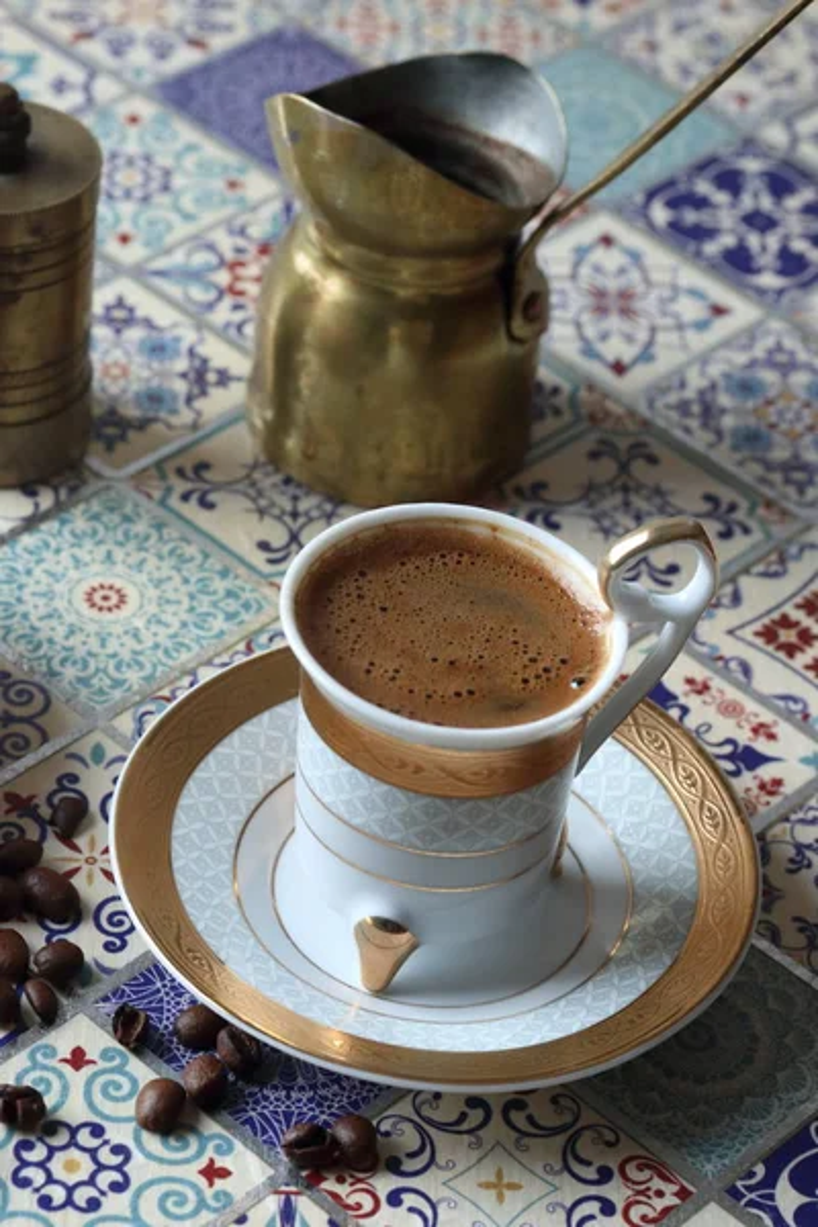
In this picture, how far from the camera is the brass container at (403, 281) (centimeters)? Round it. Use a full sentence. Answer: Seen from the camera, the brass container at (403, 281) lies at a depth of 65 centimeters.
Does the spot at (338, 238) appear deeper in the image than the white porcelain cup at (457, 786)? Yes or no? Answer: Yes
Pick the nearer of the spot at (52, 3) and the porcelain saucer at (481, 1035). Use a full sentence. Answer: Depth-wise, of the spot at (52, 3) and the porcelain saucer at (481, 1035), the nearer is the porcelain saucer at (481, 1035).
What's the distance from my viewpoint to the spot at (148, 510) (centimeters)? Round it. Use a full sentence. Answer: The distance from the camera to the spot at (148, 510) is 69 centimeters.
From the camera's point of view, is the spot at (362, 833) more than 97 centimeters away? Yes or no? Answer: No
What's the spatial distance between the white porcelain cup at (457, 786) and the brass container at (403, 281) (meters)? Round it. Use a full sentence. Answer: The 3D distance between the white porcelain cup at (457, 786) and the brass container at (403, 281) comes to 0.16 meters.
